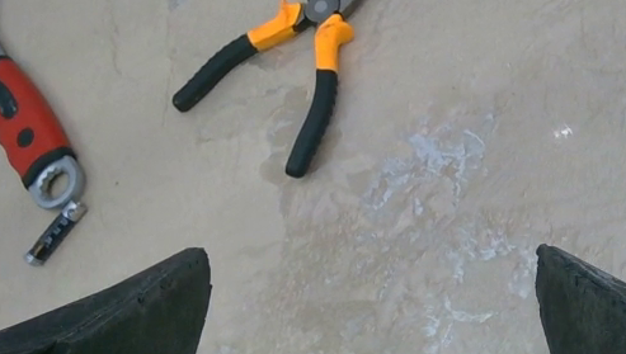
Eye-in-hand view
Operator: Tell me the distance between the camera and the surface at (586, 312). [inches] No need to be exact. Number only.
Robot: 4
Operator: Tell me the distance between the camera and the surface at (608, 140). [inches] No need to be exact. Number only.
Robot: 10
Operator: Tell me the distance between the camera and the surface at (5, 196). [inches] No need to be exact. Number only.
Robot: 15
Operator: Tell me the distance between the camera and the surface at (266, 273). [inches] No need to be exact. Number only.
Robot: 11
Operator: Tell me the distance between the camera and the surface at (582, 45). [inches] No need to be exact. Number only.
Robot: 10
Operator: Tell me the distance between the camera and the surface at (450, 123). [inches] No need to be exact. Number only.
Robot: 11
